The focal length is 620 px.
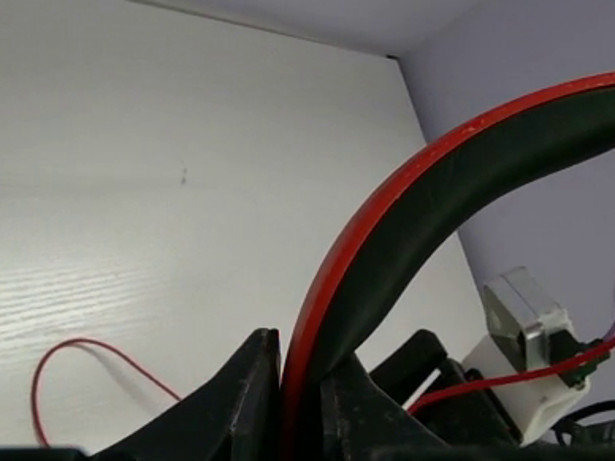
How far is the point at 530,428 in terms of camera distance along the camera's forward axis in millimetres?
305

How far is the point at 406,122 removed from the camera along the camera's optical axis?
0.912 m

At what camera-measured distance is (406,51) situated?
3.141ft

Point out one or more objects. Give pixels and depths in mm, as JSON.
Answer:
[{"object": "red headband", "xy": [351, 251], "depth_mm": 116}]

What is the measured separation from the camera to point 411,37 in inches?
36.22

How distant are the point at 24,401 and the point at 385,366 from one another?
260mm

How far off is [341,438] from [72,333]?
428 millimetres

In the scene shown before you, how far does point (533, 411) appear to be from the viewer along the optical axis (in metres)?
0.302

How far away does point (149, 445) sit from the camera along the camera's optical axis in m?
0.080

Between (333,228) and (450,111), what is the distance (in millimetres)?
325

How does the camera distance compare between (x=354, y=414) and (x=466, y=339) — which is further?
(x=466, y=339)

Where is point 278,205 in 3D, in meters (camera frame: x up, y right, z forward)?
(0.026, -0.031, 0.666)

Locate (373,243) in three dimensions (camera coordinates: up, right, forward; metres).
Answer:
(-0.002, 0.012, 0.116)

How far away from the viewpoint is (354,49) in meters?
0.891

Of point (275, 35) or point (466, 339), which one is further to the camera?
point (466, 339)

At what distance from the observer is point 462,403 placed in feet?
1.009

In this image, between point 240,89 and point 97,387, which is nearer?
point 97,387

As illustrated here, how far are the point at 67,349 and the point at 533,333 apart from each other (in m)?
0.336
